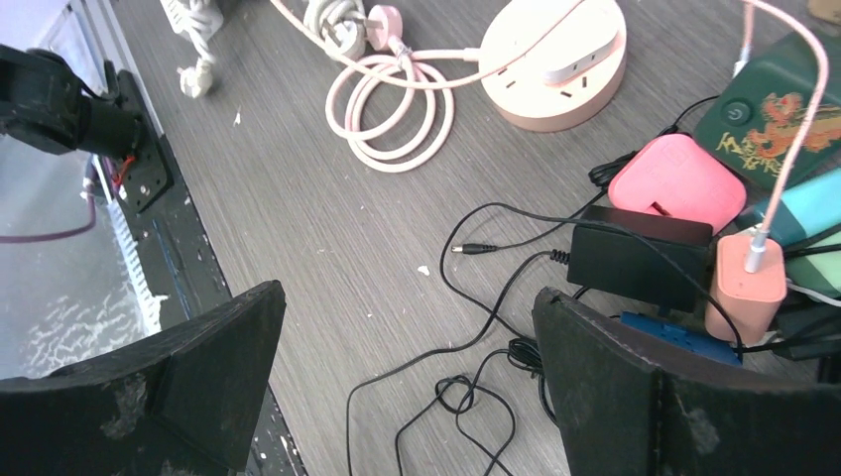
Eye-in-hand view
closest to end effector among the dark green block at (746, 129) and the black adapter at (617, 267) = black adapter
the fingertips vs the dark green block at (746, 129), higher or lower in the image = lower
